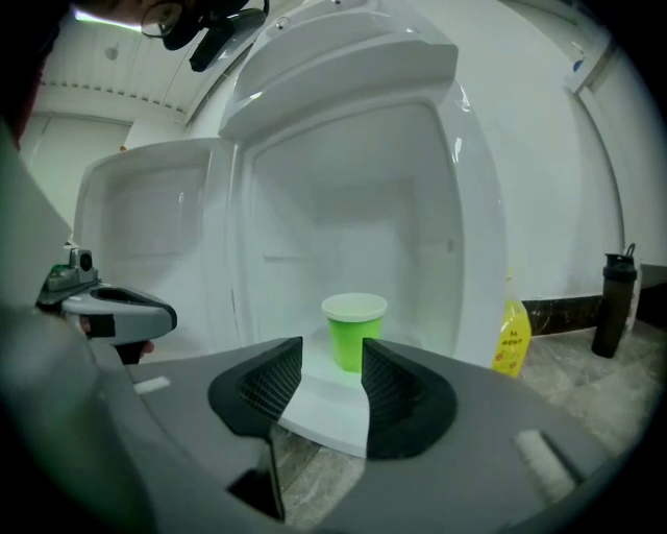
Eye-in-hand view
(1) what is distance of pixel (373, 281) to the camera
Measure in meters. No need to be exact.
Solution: 0.27
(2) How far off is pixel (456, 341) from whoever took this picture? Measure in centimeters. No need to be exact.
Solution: 9
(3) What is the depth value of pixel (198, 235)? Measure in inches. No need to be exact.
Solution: 7
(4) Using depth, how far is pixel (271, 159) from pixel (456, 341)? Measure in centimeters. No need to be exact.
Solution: 29
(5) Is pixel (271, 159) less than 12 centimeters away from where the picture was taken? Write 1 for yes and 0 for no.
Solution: 0
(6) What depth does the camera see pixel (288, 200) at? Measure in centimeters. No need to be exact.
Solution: 25
